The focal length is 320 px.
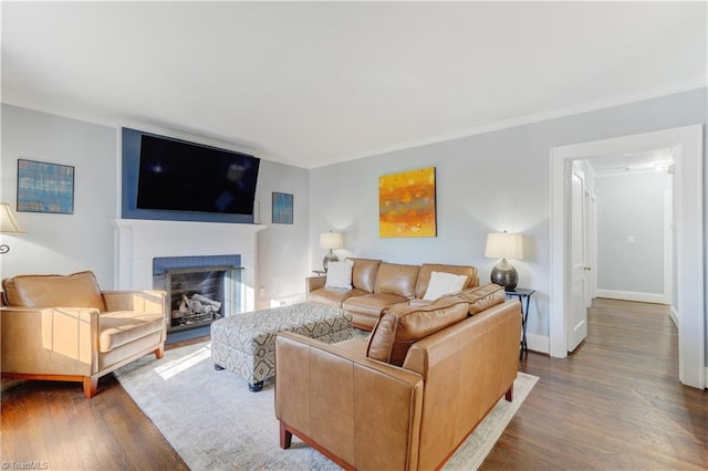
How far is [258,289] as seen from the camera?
4848 mm

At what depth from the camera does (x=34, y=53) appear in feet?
7.43

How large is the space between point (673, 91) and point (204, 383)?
4674 mm

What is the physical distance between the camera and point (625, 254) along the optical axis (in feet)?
20.1

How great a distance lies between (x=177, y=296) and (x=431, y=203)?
3475 mm

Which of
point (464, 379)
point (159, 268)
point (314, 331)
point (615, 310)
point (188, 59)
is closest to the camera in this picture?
point (464, 379)

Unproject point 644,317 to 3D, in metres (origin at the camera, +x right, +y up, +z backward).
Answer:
(4.36, -1.24, -4.77)

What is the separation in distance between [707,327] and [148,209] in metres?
5.52

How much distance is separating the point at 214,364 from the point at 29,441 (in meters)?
1.25

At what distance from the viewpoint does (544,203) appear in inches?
132

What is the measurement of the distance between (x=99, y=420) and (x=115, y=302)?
137 centimetres

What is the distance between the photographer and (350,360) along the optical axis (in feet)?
4.71

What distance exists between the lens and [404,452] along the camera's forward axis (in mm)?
1237

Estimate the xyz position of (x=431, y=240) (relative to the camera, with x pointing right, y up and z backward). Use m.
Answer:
(1.04, -0.07, -4.24)

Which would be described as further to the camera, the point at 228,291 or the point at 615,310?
the point at 615,310

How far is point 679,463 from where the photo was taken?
1.71 m

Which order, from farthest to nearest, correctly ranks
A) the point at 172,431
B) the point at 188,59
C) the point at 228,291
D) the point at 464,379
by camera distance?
the point at 228,291, the point at 188,59, the point at 172,431, the point at 464,379

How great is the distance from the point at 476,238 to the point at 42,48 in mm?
4210

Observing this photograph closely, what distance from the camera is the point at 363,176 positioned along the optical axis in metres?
4.99

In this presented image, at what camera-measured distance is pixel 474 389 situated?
67.1 inches

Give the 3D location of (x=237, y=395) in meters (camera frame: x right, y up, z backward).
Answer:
(-0.89, -1.22, -2.43)

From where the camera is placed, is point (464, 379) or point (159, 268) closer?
point (464, 379)
